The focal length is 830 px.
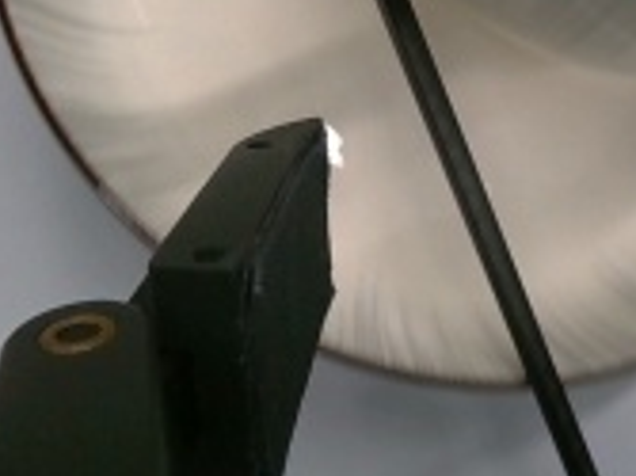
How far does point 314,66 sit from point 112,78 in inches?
1.57

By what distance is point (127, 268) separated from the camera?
16.4cm

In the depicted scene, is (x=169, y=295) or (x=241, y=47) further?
(x=241, y=47)

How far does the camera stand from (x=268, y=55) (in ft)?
0.558

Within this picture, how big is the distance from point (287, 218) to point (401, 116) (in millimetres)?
92

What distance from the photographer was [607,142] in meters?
0.175

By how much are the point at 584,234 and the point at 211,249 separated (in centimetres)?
11.3

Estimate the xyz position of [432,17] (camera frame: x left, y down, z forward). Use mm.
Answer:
(-25, -48, 177)

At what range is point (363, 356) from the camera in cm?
13.5

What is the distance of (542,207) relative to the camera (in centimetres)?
17.0

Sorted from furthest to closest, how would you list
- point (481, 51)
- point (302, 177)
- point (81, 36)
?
1. point (481, 51)
2. point (81, 36)
3. point (302, 177)

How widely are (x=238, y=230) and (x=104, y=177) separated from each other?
63 millimetres

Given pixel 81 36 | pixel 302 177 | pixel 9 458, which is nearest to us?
pixel 9 458

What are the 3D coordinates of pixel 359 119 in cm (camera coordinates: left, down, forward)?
(-0.9, -2.4, 16.9)

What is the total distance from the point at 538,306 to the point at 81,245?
87 mm

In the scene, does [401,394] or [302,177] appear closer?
[302,177]

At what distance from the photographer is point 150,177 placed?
145 millimetres

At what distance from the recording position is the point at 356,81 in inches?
6.75

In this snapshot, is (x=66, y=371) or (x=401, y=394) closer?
(x=66, y=371)

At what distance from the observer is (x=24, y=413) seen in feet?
0.212

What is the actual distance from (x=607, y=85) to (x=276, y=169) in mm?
115

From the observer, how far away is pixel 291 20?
17.3 centimetres

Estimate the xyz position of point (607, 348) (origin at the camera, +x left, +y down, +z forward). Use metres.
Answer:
(-0.053, 0.020, 0.146)
